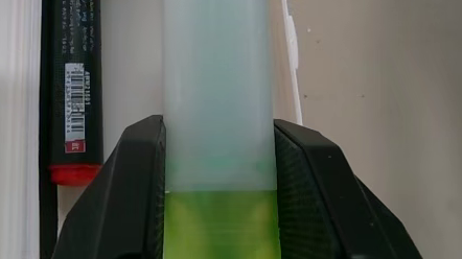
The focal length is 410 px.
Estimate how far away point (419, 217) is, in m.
0.165
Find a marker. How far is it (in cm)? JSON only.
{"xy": [76, 126], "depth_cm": 13.2}
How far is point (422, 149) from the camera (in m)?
0.174
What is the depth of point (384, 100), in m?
0.180
